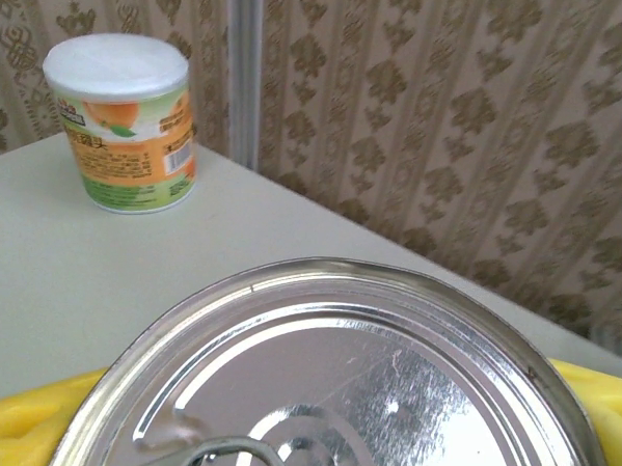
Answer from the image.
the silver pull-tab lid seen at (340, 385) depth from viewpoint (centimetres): 7.2
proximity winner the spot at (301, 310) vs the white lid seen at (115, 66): spot at (301, 310)
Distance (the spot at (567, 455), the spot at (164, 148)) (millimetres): 239
